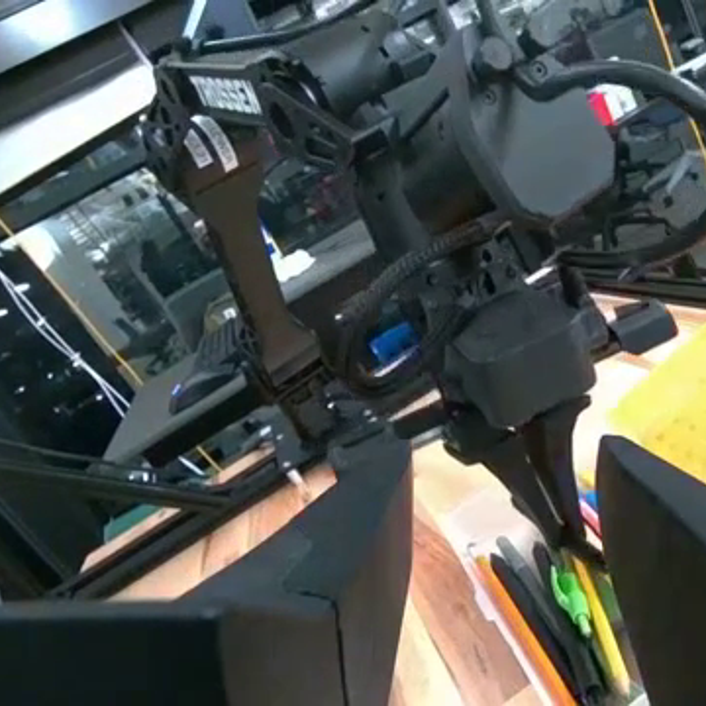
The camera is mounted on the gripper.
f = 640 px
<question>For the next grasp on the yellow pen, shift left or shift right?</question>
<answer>Right.</answer>
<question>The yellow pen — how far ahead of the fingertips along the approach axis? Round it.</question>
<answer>Roughly 15 cm.</answer>
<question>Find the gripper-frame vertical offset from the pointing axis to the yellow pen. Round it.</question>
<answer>Down: 18 cm.</answer>
